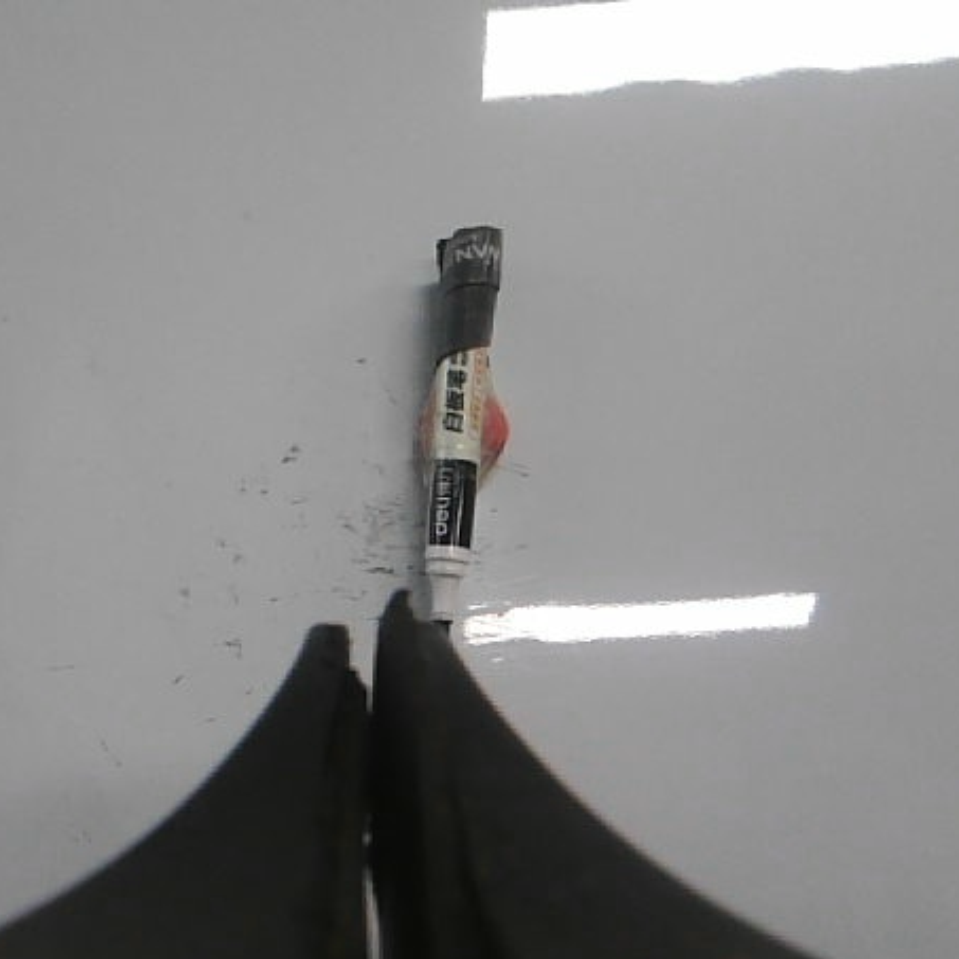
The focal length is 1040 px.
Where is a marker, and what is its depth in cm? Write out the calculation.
Location: (466, 428)
Opposite edges: (464, 229), (464, 574)
Size in pixels = 574 - 229 = 345 px
Physical size: about 11.4 cm
Depth = focal length * physical size / size in pixels = 1040 * 11.4 / 345 = 34.4 cm
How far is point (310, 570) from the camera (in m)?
0.349
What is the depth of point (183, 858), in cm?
7.1
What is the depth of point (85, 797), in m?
0.334
